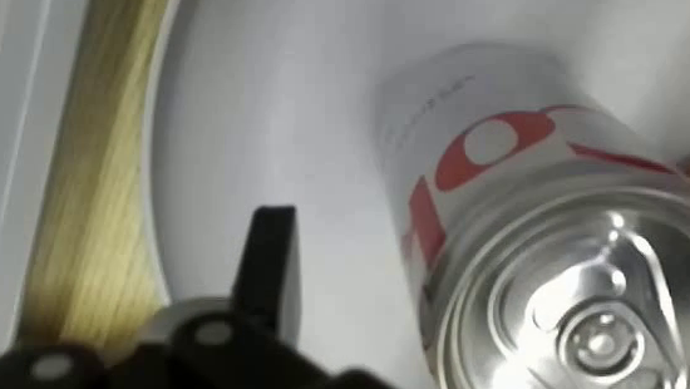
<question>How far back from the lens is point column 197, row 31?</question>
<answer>8.8 inches.</answer>
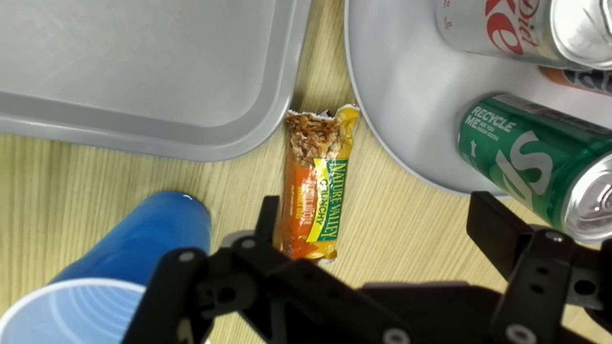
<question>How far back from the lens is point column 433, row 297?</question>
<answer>3.5 inches.</answer>
